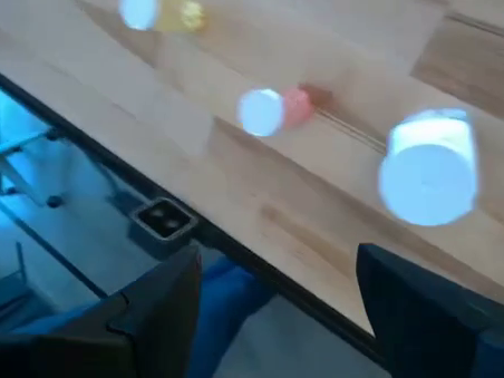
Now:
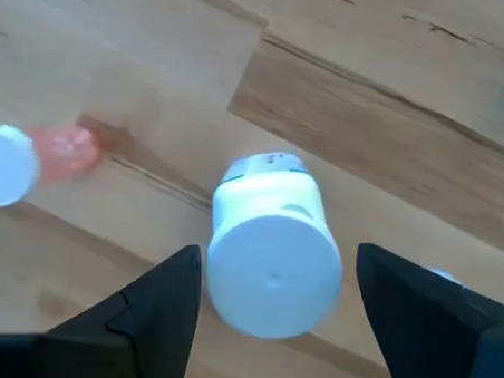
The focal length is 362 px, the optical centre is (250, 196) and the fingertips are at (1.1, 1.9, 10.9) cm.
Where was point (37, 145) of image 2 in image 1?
[283, 101]
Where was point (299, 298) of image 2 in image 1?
[441, 196]
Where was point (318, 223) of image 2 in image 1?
[463, 151]
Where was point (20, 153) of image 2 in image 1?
[276, 105]
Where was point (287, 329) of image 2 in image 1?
[430, 221]
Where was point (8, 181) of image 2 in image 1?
[267, 122]
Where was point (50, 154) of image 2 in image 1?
[288, 107]
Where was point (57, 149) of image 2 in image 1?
[290, 105]
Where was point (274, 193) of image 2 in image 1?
[435, 130]
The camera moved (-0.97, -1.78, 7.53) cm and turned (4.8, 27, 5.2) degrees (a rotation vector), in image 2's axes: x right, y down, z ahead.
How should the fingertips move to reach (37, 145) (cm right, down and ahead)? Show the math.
In image 1: (283, 101)
Lens distortion: small
Without the rotation = (283, 101) rotated by (-4.8, -27, -5.2) degrees = (98, 133)
Shift in x = 98 - 37 = 61 px
Pixels from centre = 98 - 250 = -152 px
Depth = (focal length * move right - pixels from centre * move ahead) / shift = (362 * (-0.97) - (-152) * 7.53) / 61 = (-351.14 - (-1144.56)) / 61 = 793.42 / 61 = 13.0 cm
Right of the camera = (x - centre x) * depth / focal length = (37 - 250) * 13.0 / 362 = -7.6 cm
Down from the camera = (y - centre y) * depth / focal length = (145 - 196) * 13.0 / 362 = -1.8 cm
Offset = (right, down, depth) - fingertips = (-7.6, -1.8, 13.0) - (1.1, 1.9, 10.9) = (-8.7, -3.7, 2.1) cm
Between the fingers? no
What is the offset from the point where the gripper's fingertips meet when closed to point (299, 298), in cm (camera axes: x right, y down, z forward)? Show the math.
In image 1: (441, 196)
Lens distortion: small
Without the rotation = (441, 196) rotated by (-4.8, -27, -5.2) degrees = (256, 217)
Shift in y = 217 - 298 = -81 px
Pixels from centre = 217 - 196 = 21 px
Depth = (focal length * move down - pixels from centre * move ahead) / shift = (362 * (-1.78) - 21 * 7.53) / (-81) = (-644.36 - 158.13) / (-81) = -802.49 / (-81) = 9.9 cm
Right of the camera = (x - centre x) * depth / focal length = (299 - 250) * 9.9 / 362 = 1.3 cm
Down from the camera = (y - centre y) * depth / focal length = (298 - 196) * 9.9 / 362 = 2.8 cm
Offset = (right, down, depth) - fingertips = (1.3, 2.8, 9.9) - (1.1, 1.9, 10.9) = (0.2, 0.9, -1.0) cm
Between the fingers? yes
